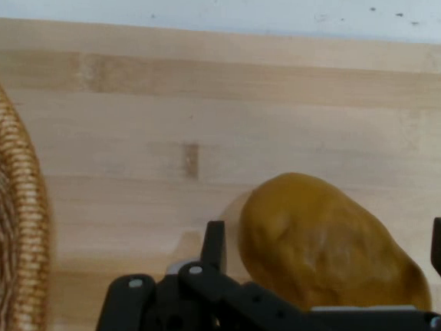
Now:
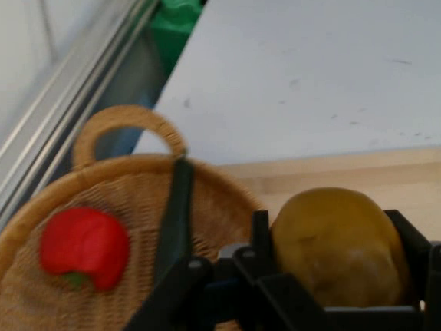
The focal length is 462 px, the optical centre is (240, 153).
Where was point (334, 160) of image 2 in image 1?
[243, 44]
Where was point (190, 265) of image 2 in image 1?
on the gripper
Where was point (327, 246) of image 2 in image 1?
moved
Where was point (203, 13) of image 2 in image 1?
out of view
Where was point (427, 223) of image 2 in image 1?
[381, 185]
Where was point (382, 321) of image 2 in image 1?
on the gripper
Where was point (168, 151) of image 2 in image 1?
out of view
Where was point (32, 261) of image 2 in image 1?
out of view
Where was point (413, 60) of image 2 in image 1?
out of view
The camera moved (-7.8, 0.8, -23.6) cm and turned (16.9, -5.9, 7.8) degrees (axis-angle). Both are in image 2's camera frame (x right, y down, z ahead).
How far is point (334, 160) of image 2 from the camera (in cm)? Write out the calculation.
Match in image 1: (243, 44)
Lens distortion: small
Without the rotation = (243, 44) rotated by (-16.9, 5.9, -7.8) degrees = (285, 179)
Parallax in x = 285 - 334 = -49 px
Pixels from centre = 285 - 240 = 45 px
Depth = (focal length · move right - pixels from centre · move ahead) / parallax = (462 · (-7.8) - 45 · (-23.6)) / (-49) = (-3603.6 - (-1062)) / (-49) = -2541.6 / (-49) = 51.9 cm
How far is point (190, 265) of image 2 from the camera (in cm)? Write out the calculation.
Match in image 1: it moves with the camera, so can't triangulate
Depth ≈ 13.1 cm
